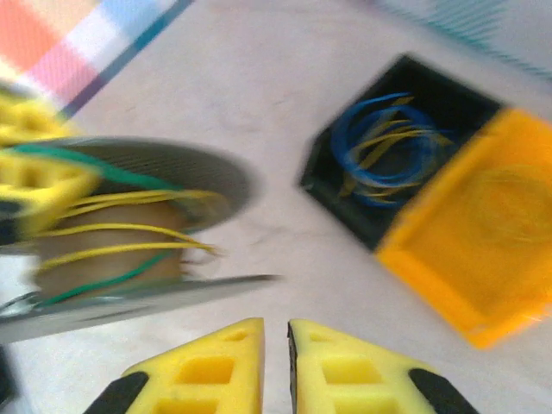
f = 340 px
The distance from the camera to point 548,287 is 25.5cm.
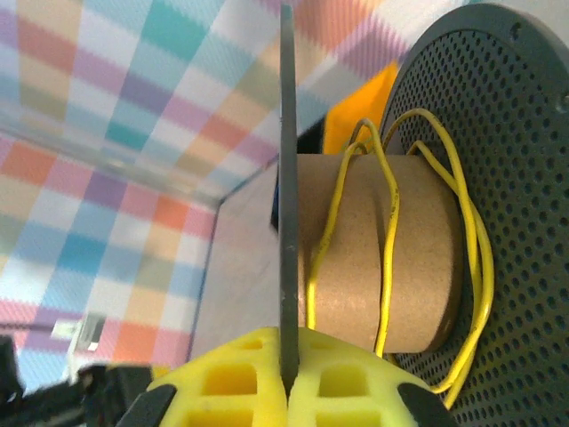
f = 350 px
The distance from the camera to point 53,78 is 68.9cm.
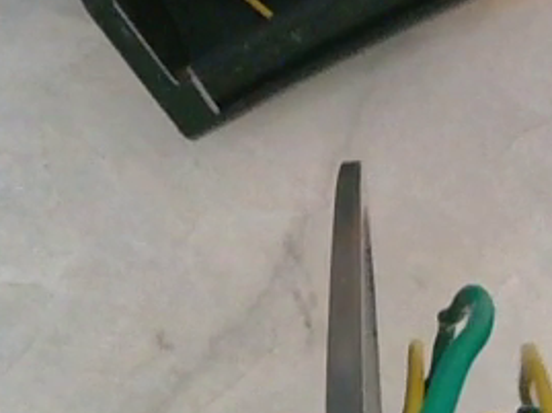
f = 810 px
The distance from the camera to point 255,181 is 31.9cm.
